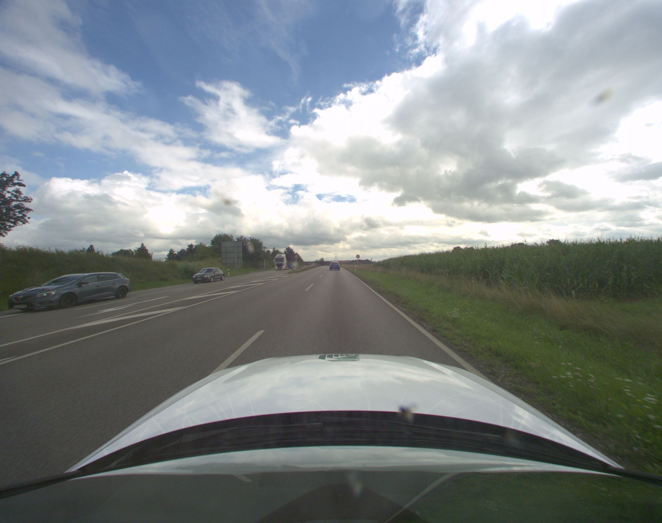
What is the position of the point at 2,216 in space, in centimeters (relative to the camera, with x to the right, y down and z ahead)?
(-2018, -258, 1502)

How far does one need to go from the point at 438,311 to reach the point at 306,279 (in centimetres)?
1603

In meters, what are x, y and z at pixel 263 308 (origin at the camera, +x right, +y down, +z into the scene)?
(-2.46, 1.62, 8.49)

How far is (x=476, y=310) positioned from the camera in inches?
322

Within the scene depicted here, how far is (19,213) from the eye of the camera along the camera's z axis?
15.3m

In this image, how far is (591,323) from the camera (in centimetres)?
519

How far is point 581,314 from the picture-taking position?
5.72 meters

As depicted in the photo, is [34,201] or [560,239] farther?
[34,201]

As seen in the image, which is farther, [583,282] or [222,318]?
[583,282]

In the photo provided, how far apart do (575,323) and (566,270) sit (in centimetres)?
413

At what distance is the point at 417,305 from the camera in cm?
838

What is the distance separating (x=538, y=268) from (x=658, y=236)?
429 inches

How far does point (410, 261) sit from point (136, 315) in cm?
2052

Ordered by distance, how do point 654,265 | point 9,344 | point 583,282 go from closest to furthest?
point 9,344, point 583,282, point 654,265

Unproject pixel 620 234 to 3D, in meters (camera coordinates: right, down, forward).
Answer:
(14.84, -1.30, 12.89)

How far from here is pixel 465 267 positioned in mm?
13102

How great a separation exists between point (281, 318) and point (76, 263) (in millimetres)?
23044

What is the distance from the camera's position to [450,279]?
42.0 ft

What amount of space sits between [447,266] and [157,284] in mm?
26316

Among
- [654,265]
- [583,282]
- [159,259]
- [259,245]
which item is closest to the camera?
[583,282]

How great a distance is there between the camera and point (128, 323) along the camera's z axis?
6.73m

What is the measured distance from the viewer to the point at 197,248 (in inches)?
2237

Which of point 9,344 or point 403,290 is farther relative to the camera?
point 403,290
